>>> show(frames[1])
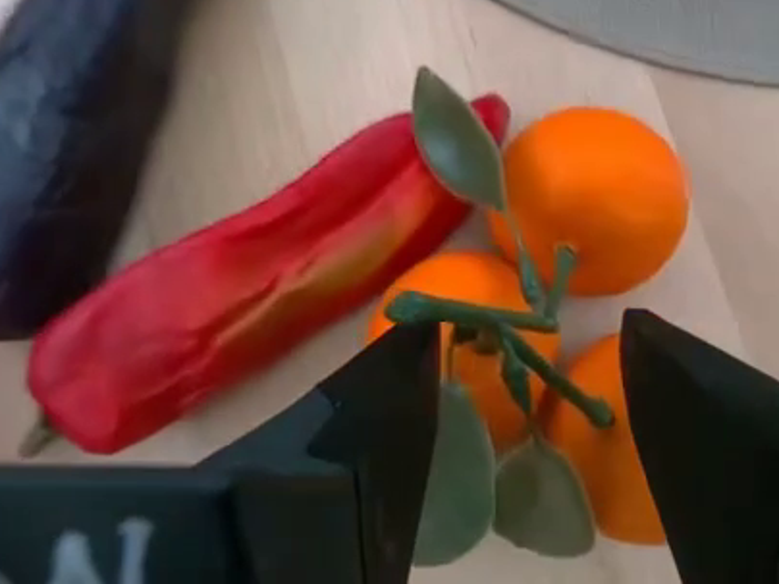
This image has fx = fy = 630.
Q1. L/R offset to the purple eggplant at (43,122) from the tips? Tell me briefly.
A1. From here, 103 millimetres left.

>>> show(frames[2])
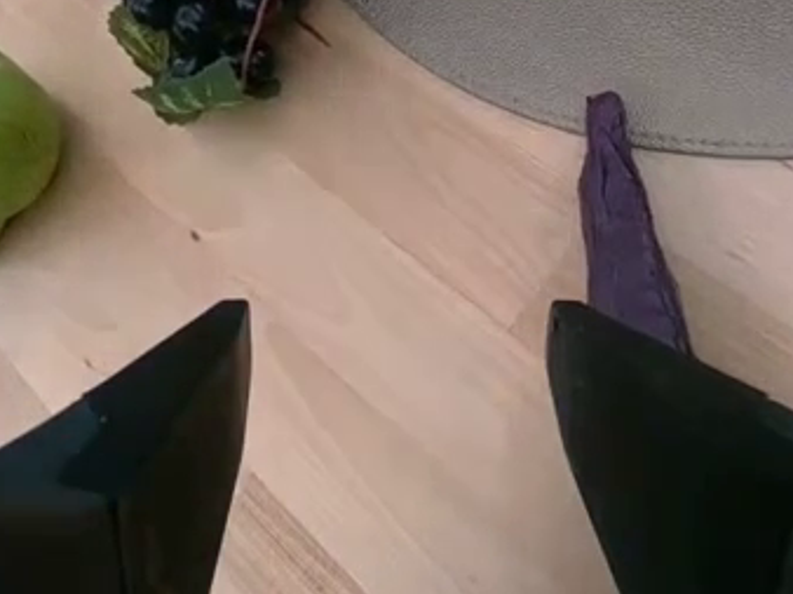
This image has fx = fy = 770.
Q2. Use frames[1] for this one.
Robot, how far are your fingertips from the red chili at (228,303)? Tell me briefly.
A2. roughly 67 millimetres

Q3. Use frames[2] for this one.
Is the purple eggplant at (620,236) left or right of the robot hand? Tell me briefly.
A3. Should be right.

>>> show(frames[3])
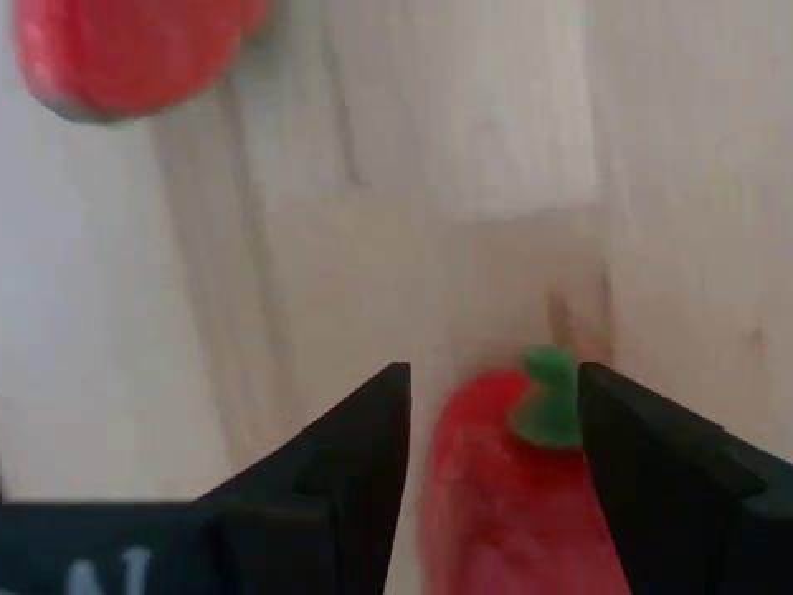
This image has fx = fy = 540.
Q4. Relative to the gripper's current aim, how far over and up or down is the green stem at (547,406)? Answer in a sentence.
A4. The move is 13 millimetres right and 13 millimetres down.

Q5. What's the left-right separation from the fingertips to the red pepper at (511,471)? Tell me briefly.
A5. From here, 3 millimetres right.

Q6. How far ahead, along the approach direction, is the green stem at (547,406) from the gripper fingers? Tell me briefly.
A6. Around 15 millimetres to go.

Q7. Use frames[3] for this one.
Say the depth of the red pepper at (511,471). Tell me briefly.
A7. Somewhere near 119 millimetres.

